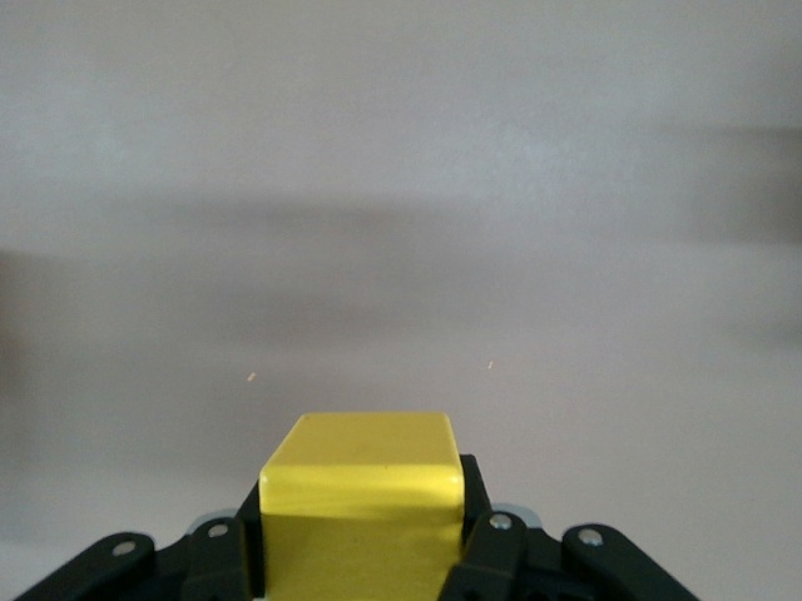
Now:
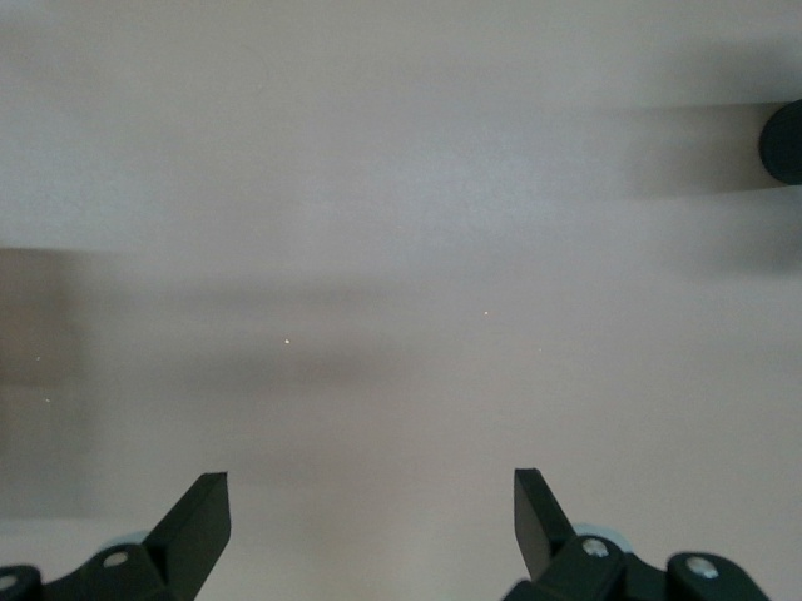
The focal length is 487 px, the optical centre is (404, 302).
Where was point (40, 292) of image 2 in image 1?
out of view
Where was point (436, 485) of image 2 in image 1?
hidden
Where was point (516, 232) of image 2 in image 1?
[538, 270]
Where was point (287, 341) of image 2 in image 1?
[254, 371]
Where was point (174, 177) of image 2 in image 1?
[127, 169]
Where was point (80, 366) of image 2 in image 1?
[20, 377]
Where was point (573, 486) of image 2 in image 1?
hidden
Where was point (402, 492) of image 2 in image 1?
hidden
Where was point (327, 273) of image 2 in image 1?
[304, 299]
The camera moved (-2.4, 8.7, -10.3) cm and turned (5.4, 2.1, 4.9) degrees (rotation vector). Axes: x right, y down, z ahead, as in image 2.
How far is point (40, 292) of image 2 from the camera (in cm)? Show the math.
In image 1: out of view, so can't triangulate
Depth by eye ≈ 58.9 cm
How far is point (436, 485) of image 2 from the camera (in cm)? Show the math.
In image 1: hidden, so can't triangulate
Depth by eye ≈ 62.5 cm
